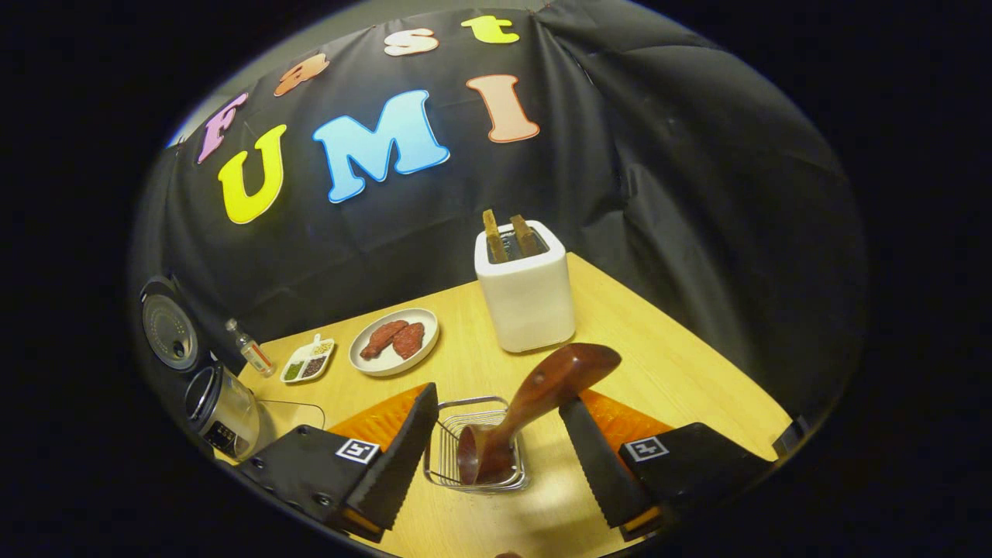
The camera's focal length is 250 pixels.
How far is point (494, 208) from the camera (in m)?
0.708
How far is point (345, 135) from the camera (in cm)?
49.6
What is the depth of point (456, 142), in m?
0.603
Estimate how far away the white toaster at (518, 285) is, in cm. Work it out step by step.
Actual size: about 10.8 cm
Endpoints: (483, 293), (568, 274)
Size in pixels = sqrt((568 - 483)^2 + (293 - 274)^2) = 87 px
Depth = focal length * actual size / size in pixels = 250 * 10.8 / 87 = 31.0 cm
